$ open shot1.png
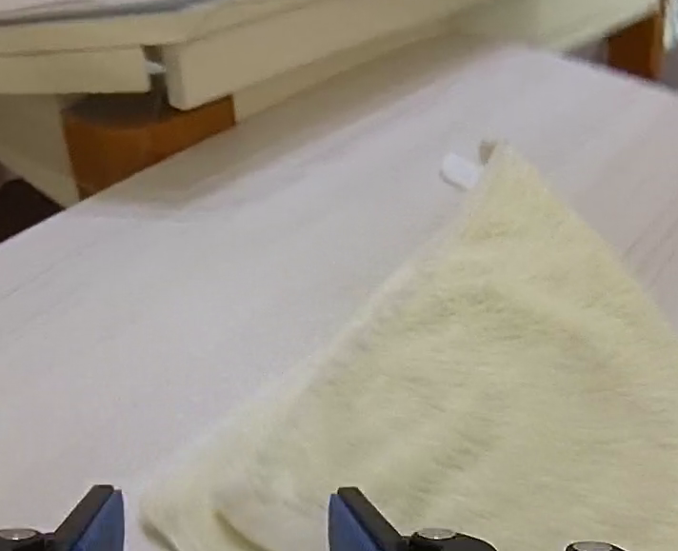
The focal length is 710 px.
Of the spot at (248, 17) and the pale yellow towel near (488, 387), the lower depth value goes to the pale yellow towel near (488, 387).
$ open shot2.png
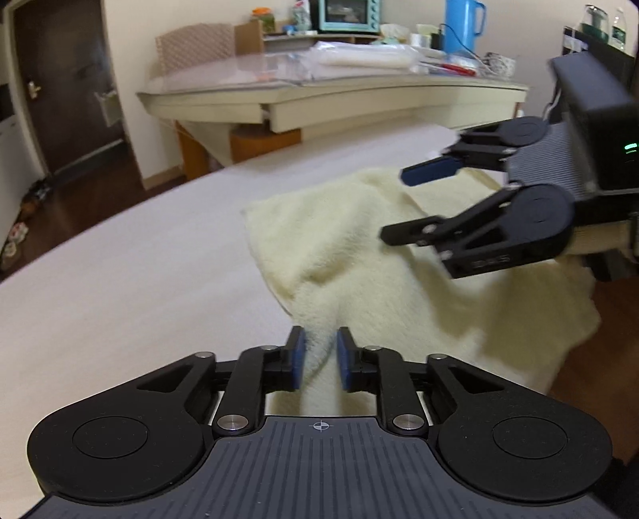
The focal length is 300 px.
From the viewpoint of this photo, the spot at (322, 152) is 37.6 centimeters away.
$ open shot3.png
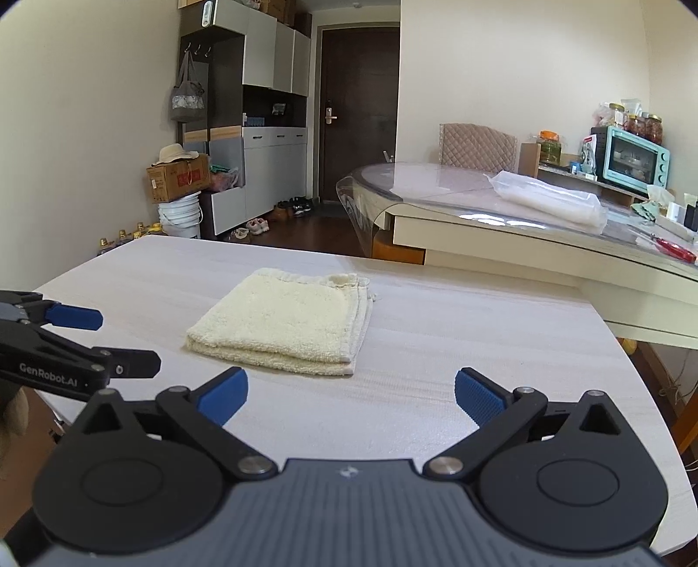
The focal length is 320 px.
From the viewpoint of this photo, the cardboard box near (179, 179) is 178.8 centimeters away.
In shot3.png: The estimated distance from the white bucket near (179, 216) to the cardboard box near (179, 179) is 24.5 centimeters.
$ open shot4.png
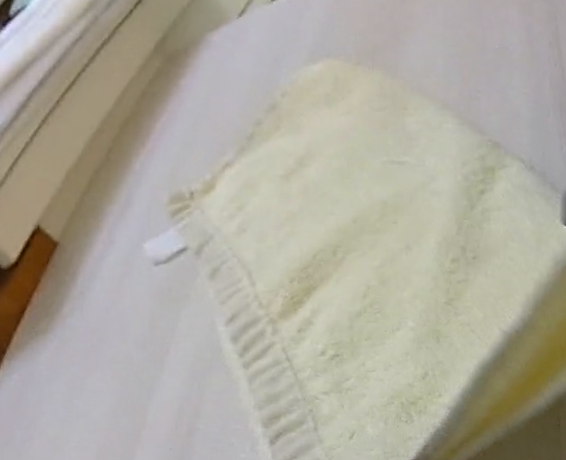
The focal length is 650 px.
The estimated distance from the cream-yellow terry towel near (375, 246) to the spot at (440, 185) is 3.6 centimeters.
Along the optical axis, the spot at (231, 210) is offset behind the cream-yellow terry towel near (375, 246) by 8.4 centimeters.
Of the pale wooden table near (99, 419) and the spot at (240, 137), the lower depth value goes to the pale wooden table near (99, 419).
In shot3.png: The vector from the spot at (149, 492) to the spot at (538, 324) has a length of 36.4 centimeters.
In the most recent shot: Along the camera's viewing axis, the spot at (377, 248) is 24.9 centimeters out.
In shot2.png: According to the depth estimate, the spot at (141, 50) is 109.1 centimeters from the camera.
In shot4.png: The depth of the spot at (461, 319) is 19.8 centimeters.
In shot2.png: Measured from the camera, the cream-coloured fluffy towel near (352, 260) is 21.7 centimeters away.
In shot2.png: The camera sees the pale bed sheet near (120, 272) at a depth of 22.3 centimeters.
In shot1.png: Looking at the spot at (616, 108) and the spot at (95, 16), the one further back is the spot at (616, 108).
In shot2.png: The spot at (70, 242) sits 26.0 centimeters from the camera.
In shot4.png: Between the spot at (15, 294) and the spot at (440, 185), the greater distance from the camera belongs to the spot at (15, 294).
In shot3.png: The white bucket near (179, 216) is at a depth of 185.3 centimeters.
